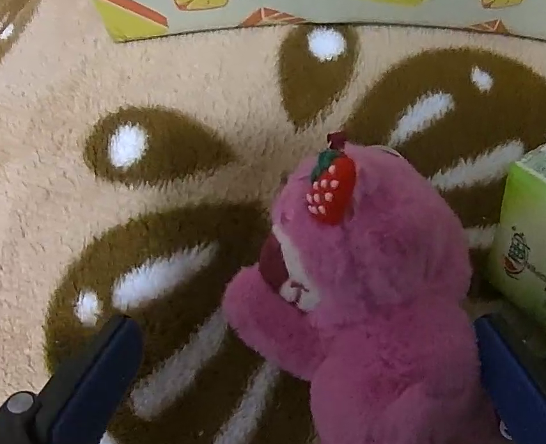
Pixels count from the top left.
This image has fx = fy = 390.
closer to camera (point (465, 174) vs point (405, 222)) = Point (405, 222).
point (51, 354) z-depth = 133 mm.
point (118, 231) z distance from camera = 142 mm.
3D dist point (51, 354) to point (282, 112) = 134 mm.
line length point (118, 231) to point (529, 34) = 209 mm.
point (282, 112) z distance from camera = 149 mm.
